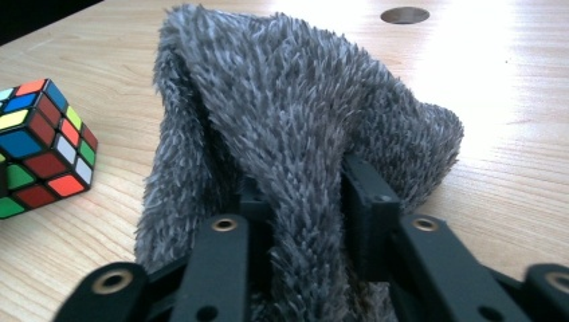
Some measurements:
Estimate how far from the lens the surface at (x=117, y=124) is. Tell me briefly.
That's 245 mm.

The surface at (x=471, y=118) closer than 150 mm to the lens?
No

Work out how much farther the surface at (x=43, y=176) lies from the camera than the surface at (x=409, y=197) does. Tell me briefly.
Something like 54 mm.

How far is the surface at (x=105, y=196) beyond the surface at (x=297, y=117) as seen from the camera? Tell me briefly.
I'd say 107 mm.

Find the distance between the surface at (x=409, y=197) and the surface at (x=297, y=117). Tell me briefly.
71 mm

